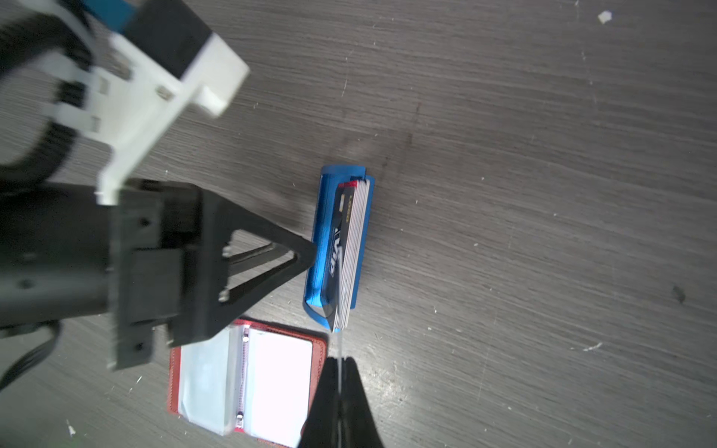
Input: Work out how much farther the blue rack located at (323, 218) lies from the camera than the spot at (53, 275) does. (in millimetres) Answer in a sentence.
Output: The depth gap between the spot at (53, 275) and the farther blue rack located at (323, 218) is 100 mm.
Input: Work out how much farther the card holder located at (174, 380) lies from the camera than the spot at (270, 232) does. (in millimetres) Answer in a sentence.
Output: The depth gap between the spot at (270, 232) and the farther card holder located at (174, 380) is 109 mm.
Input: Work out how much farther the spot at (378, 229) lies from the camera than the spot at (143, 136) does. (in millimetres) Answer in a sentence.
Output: The depth gap between the spot at (143, 136) and the farther spot at (378, 229) is 97 mm.
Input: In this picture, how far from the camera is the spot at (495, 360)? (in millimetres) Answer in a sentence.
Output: The spot at (495, 360) sits 192 mm from the camera.
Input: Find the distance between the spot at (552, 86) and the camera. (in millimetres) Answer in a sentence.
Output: The spot at (552, 86) has a depth from the camera of 177 mm.
